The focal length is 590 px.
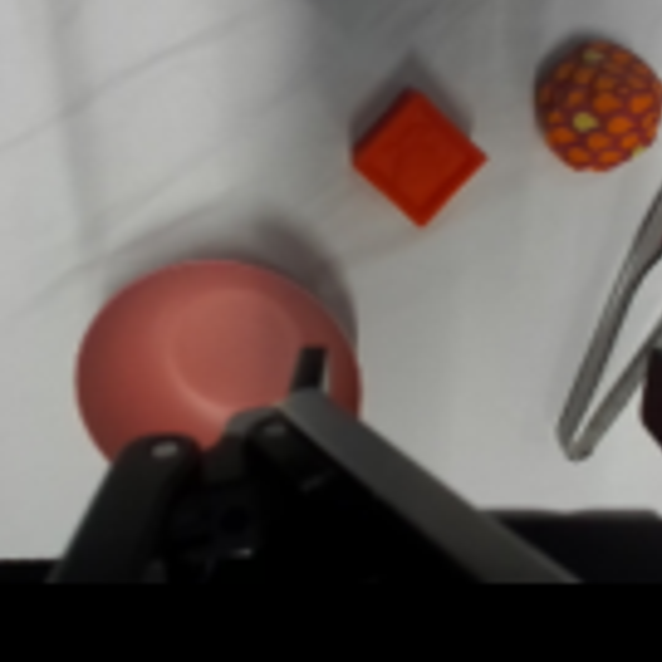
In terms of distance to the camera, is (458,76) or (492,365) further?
(492,365)

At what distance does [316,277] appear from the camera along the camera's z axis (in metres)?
0.407

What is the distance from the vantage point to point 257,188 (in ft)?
1.258

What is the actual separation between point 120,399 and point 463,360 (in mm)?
237

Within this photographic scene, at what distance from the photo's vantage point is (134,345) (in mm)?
407

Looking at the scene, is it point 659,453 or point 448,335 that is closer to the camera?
point 448,335

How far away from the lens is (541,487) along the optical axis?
1.560ft

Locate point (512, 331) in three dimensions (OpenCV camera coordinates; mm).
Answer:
(131, 0, 422)

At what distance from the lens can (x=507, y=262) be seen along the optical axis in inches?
15.79

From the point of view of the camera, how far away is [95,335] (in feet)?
1.215

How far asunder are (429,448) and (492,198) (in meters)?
0.198

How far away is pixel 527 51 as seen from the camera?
0.347m

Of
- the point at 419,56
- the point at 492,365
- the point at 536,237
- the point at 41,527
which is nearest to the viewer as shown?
the point at 419,56

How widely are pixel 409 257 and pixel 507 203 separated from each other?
0.075m

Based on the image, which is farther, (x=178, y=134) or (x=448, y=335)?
(x=448, y=335)

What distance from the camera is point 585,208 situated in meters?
0.385

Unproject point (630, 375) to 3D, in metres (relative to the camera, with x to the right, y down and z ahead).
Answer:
(0.221, 0.033, 0.428)

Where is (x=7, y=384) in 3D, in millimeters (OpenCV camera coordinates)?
(-229, 37, 443)

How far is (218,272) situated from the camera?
38.7cm

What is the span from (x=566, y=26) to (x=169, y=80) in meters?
0.245

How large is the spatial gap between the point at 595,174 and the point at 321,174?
7.16 inches

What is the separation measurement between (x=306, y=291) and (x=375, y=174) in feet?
0.346

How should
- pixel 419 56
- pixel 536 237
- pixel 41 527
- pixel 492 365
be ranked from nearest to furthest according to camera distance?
1. pixel 419 56
2. pixel 536 237
3. pixel 492 365
4. pixel 41 527
